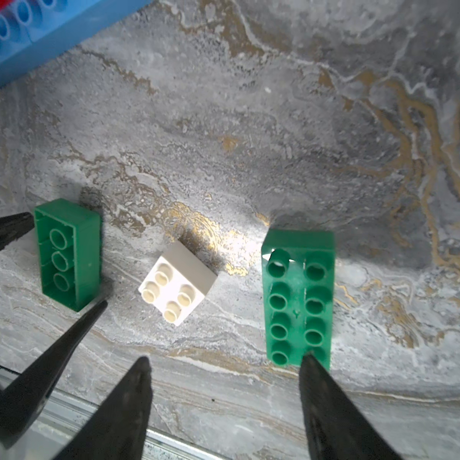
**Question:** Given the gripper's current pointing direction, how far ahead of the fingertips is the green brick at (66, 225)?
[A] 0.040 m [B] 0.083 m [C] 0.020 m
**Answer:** B

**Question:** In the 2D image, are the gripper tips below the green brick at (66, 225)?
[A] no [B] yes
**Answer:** B

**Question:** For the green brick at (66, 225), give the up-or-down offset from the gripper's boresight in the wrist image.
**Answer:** up: 0.014 m

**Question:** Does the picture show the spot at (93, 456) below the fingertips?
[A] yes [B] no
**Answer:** A

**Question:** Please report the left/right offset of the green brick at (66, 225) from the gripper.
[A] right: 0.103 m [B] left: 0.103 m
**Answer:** B

